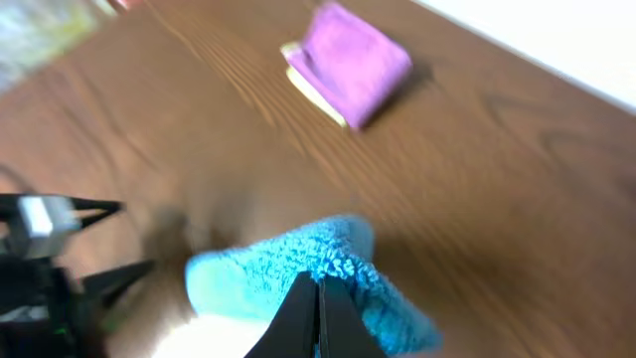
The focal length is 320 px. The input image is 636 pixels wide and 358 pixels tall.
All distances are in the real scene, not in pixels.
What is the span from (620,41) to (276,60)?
47.5 cm

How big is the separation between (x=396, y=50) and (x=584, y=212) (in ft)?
0.99

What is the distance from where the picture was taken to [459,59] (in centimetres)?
49.4

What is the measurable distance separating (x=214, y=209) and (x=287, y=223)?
0.370ft

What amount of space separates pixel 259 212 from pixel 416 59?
1.115 feet

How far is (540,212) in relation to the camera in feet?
1.27

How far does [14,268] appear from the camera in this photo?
0.930 ft

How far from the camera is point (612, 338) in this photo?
327 millimetres

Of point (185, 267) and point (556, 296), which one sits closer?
point (556, 296)

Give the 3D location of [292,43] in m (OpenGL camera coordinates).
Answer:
(-0.040, 0.237, -0.567)

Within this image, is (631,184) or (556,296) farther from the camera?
(631,184)

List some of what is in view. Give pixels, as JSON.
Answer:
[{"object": "blue cloth", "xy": [288, 273]}]

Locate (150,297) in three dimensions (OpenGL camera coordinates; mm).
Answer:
(-220, -160, -427)

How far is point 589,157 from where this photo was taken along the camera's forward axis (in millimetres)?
402

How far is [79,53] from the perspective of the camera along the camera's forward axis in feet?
2.18

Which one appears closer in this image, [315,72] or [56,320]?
[56,320]

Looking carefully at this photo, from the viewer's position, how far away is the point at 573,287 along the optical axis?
1.147 feet

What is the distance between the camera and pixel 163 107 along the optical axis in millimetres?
559
